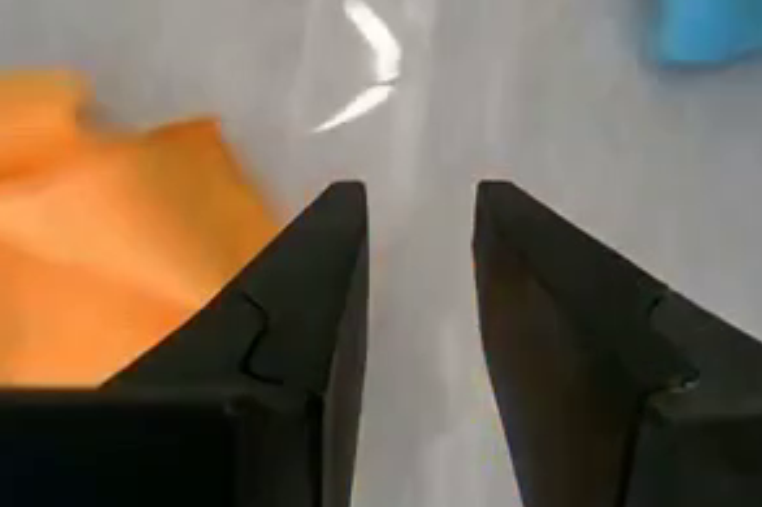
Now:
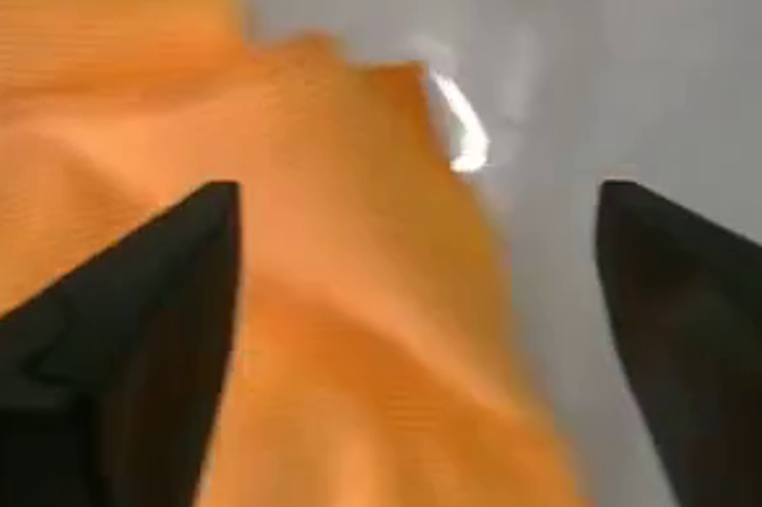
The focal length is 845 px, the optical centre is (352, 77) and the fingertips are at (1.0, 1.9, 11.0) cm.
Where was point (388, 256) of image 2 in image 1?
[210, 272]
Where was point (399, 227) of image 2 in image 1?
[220, 254]
